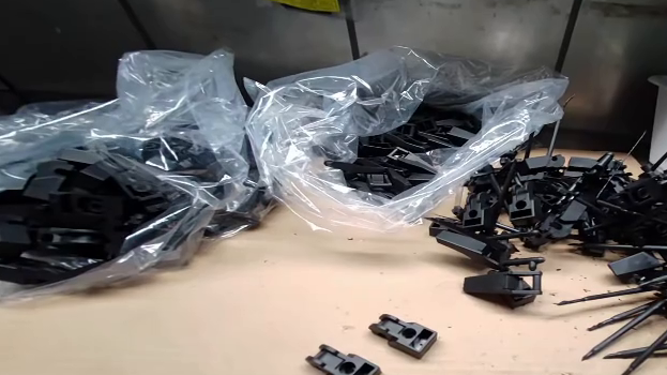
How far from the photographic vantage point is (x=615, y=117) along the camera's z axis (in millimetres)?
460

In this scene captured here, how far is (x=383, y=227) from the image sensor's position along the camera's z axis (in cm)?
24.8

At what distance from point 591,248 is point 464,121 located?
256 millimetres

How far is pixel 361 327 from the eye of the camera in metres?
0.203

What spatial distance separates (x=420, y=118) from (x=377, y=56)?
0.099 m

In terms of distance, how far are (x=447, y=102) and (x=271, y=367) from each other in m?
0.410

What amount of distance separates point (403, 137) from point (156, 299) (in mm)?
293

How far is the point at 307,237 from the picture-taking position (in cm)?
30.5

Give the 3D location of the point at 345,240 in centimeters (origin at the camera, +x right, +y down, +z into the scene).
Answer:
(0.8, 5.6, 29.3)

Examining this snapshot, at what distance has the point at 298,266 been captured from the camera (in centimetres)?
27.1

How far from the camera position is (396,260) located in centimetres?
25.7

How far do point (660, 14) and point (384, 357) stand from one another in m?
0.551

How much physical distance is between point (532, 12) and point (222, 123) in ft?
1.241

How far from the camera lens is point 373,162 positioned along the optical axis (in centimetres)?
38.6

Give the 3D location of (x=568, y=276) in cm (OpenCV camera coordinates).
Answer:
(16.5, 8.3, 20.3)

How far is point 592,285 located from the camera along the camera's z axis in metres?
0.190

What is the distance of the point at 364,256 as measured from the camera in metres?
0.268

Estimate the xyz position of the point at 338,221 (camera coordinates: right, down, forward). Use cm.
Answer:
(0.3, 3.1, 25.4)
